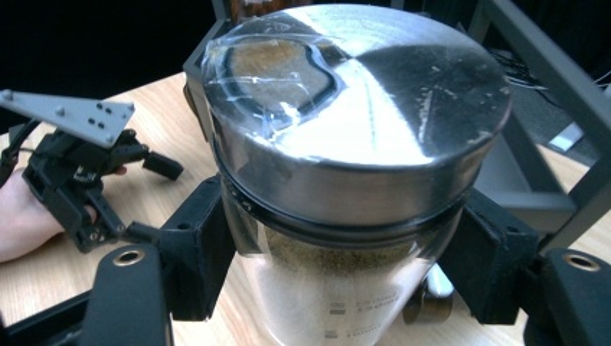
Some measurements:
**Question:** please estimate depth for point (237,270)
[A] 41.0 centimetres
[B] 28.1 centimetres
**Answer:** [B] 28.1 centimetres

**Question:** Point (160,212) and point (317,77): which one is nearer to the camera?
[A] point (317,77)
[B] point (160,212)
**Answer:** [A] point (317,77)

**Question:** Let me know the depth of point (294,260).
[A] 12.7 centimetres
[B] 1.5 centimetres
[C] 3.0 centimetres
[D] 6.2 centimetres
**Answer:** [D] 6.2 centimetres

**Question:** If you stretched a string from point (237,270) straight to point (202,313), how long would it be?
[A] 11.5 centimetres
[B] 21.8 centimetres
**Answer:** [B] 21.8 centimetres

